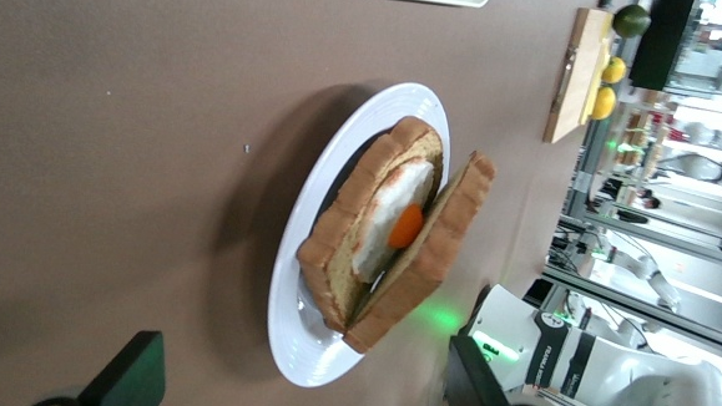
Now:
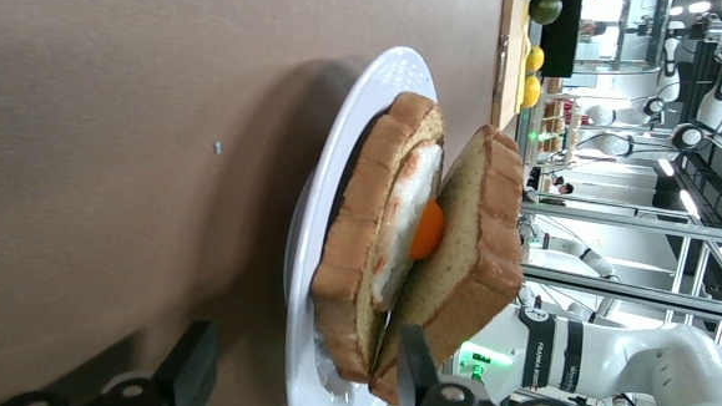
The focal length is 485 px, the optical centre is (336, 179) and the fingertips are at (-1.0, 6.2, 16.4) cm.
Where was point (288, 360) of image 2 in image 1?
[272, 302]
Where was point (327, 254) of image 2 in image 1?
[314, 232]
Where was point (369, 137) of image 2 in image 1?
[368, 150]
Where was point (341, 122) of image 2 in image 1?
[337, 138]
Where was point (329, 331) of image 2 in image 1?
[313, 288]
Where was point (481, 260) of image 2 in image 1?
[417, 257]
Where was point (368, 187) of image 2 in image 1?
[357, 188]
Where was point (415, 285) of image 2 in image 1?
[392, 267]
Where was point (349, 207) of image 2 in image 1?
[340, 201]
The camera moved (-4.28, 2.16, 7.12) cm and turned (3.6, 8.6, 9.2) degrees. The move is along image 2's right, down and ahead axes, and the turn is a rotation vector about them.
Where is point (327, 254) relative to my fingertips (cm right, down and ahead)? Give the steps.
Match in image 1: (314, 232)
Lens distortion: small
Corrected for the turn = (314, 232) rotated by (-3.6, -8.6, -9.2) degrees = (251, 273)
Disparity in x = 251 - 327 = -76 px
Pixels from centre = 251 - 336 = -85 px
Depth = (focal length · move right - pixels from centre · move ahead) / disparity = (485 · (-4.28) - (-85) · 7.12) / (-76) = (-2075.8 - (-605.2)) / (-76) = -1470.6 / (-76) = 19.3 cm
Right of the camera = (x - centre x) · depth / focal length = (327 - 336) · 19.3 / 485 = -0.4 cm
Down from the camera = (y - centre y) · depth / focal length = (254 - 179) · 19.3 / 485 = 3.0 cm
From the fingertips = (right, down, depth) - fingertips = (-0.4, 3.0, 19.3) - (-1.0, 6.2, 16.4) = (0.6, -3.2, 2.9) cm
If I closed now, would that point be between the fingertips? no
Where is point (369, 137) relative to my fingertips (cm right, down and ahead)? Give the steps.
Match in image 1: (368, 150)
Lens distortion: small
Corrected for the turn = (368, 150) rotated by (-3.6, -8.6, -9.2) degrees = (293, 182)
Disparity in x = 293 - 369 = -76 px
Pixels from centre = 293 - 336 = -43 px
Depth = (focal length · move right - pixels from centre · move ahead) / disparity = (485 · (-4.28) - (-43) · 7.12) / (-76) = (-2075.8 - (-306.16)) / (-76) = -1769.64 / (-76) = 23.3 cm
Right of the camera = (x - centre x) · depth / focal length = (369 - 336) · 23.3 / 485 = 1.6 cm
Down from the camera = (y - centre y) · depth / focal length = (137 - 179) · 23.3 / 485 = -2.0 cm
From the fingertips = (right, down, depth) - fingertips = (1.6, -2.0, 23.3) - (-1.0, 6.2, 16.4) = (2.6, -8.2, 6.9) cm
If I closed now, would that point be between the fingertips? no
